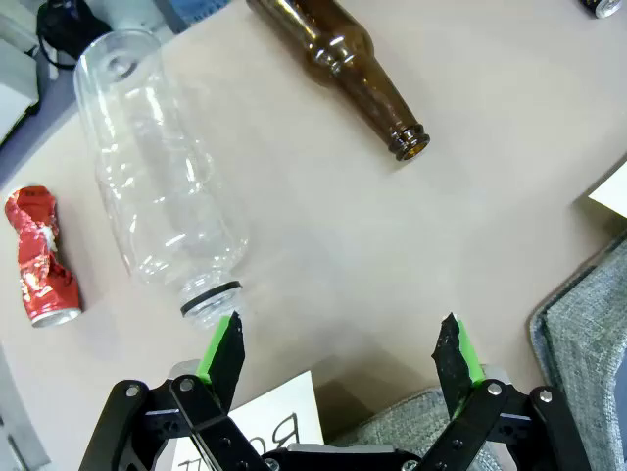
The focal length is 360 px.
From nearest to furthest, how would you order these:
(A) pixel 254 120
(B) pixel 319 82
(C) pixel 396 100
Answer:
(C) pixel 396 100
(B) pixel 319 82
(A) pixel 254 120

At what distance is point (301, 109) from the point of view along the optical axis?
25.5 centimetres

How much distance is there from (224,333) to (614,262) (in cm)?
24.4

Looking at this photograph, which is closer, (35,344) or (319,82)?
(319,82)

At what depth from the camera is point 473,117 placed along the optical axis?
0.766 ft

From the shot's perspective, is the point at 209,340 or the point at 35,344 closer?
the point at 209,340

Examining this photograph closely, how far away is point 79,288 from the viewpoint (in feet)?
0.90

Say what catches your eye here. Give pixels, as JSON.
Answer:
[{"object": "clear plastic bottle", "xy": [156, 186]}]

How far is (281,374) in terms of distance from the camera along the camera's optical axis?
0.788 feet

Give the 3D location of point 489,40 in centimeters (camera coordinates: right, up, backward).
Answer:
(14.5, 16.5, -23.5)

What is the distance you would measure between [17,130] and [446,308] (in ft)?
7.82

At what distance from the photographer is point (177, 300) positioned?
0.844ft

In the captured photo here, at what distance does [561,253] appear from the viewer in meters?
0.21

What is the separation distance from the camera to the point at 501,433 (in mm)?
88

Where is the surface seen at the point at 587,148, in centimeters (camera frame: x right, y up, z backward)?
(21.8, 7.3, -21.6)

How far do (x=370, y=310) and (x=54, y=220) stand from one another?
0.30 metres

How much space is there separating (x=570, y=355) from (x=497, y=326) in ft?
0.21

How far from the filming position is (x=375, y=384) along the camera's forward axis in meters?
0.23
